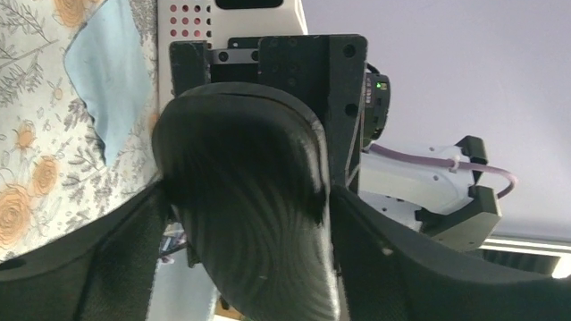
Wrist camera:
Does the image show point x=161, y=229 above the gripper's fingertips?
no

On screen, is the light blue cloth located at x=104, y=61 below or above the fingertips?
above

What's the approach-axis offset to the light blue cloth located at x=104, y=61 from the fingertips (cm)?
21.1

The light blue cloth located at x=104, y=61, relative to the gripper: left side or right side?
left

